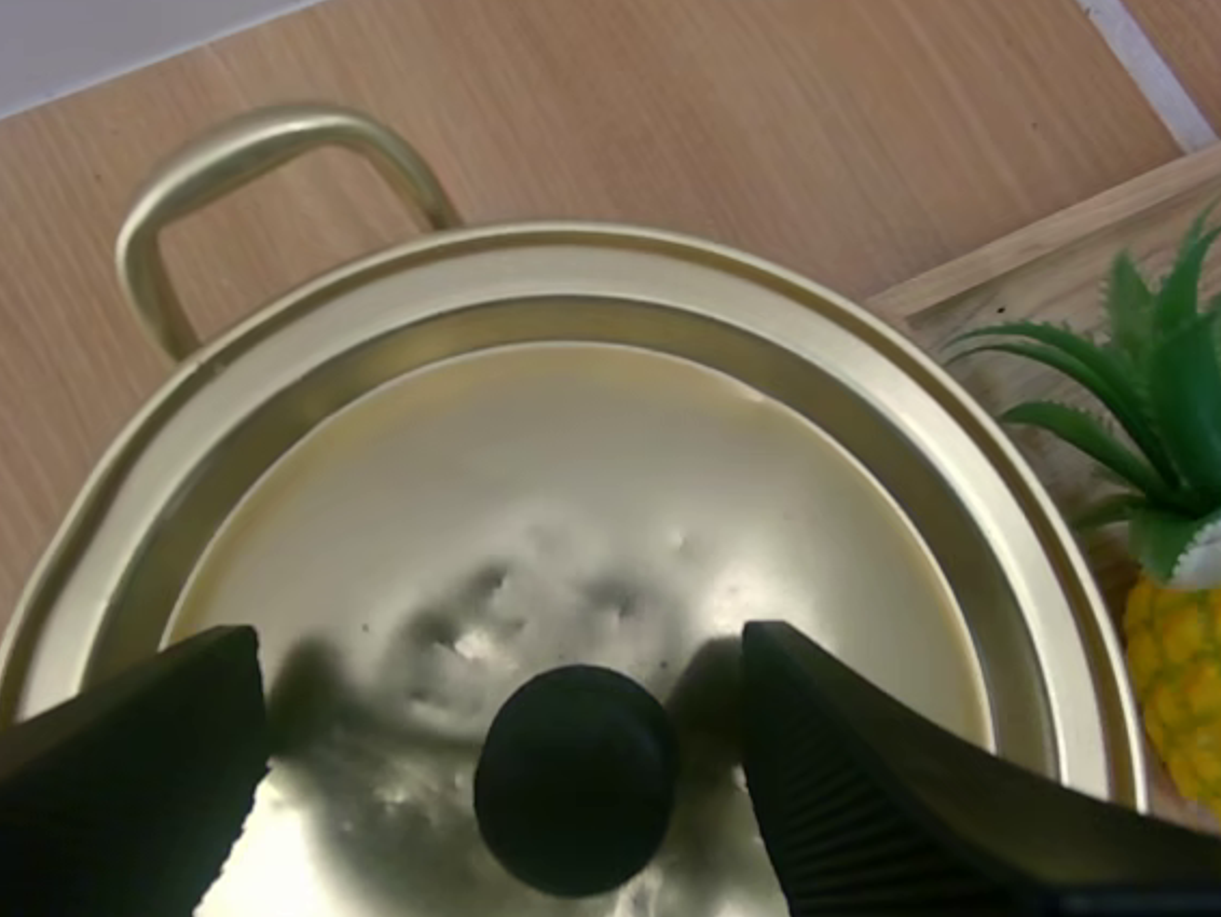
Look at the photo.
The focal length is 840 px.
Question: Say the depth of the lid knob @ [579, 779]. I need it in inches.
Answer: 4.2 in

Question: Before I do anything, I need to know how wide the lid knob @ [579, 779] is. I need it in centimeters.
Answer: 2.6 cm

